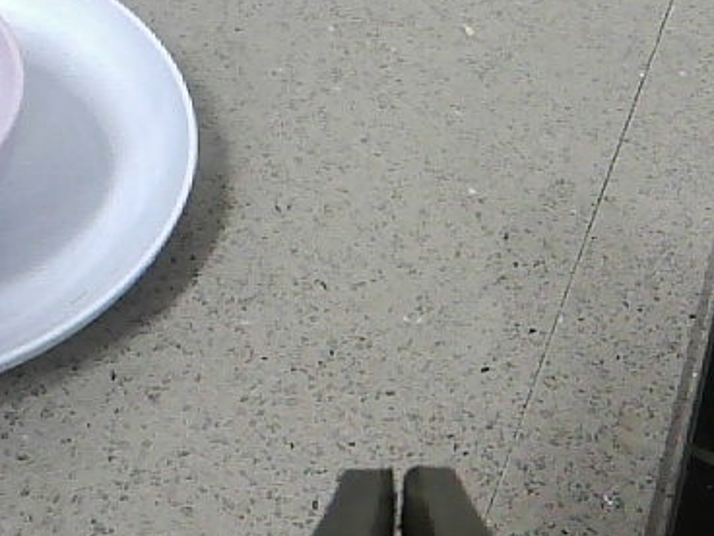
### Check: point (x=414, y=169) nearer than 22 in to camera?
yep

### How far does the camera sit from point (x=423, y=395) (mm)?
342 mm

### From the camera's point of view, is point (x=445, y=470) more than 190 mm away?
nope

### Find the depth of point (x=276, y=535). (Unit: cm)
30.2 cm

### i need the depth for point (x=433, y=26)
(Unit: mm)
474 mm

